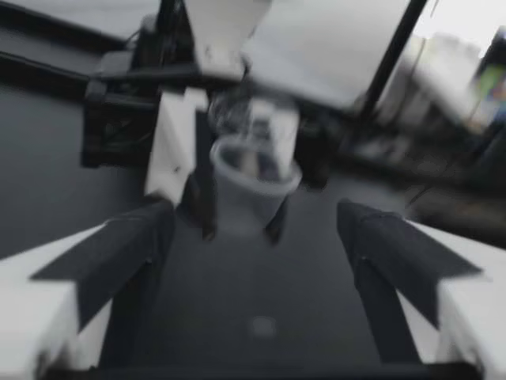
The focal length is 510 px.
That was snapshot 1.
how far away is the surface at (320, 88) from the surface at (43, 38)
436 millimeters

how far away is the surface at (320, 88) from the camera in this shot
864 millimeters

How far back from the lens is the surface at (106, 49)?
717 millimeters

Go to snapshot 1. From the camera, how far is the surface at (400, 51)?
761 millimeters

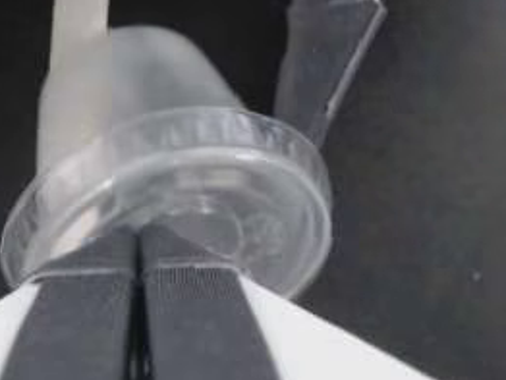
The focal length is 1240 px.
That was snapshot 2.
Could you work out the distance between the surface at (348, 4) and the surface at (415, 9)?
54 millimeters

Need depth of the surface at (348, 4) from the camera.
161 millimeters

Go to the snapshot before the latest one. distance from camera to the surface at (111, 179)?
492 millimeters

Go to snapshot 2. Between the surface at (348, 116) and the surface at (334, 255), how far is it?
24 millimeters

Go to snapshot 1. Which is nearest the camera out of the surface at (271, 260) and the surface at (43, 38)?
The surface at (271, 260)

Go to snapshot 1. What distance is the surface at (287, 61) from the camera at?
873 millimeters

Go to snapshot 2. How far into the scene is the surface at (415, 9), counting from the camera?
212 millimeters

